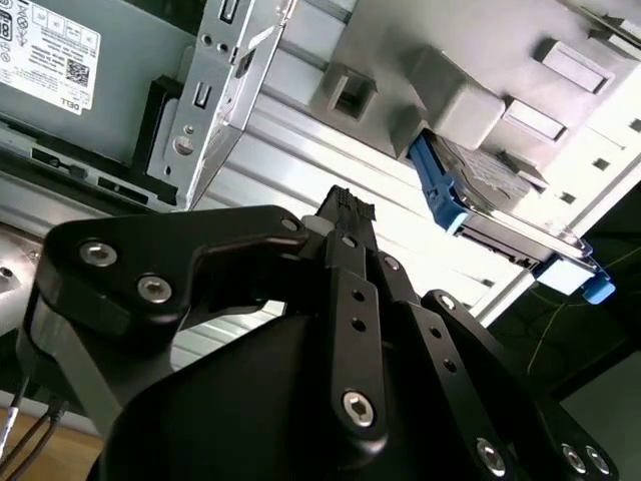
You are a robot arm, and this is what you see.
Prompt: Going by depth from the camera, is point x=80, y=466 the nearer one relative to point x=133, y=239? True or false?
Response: false

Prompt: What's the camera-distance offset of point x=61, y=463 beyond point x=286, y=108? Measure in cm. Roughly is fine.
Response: About 60 cm further away.

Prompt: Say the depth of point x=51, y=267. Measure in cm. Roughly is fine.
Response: Around 7 cm.

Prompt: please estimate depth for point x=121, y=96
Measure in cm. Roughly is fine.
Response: Looks like 19 cm.

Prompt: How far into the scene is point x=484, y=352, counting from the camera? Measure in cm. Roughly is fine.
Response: Somewhere near 10 cm.

